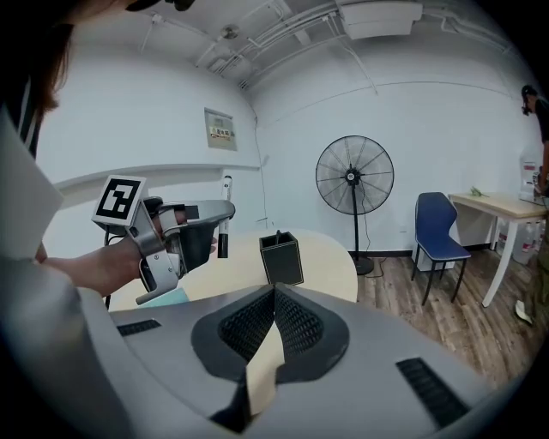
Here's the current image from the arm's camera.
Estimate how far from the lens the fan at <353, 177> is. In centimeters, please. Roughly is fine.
109cm
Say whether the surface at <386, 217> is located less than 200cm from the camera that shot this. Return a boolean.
True
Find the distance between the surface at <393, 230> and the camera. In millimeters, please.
1222mm
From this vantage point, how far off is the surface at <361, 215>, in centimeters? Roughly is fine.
140cm
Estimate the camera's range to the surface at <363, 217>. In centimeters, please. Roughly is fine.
139cm
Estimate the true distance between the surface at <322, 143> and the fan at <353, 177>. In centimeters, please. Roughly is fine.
67cm
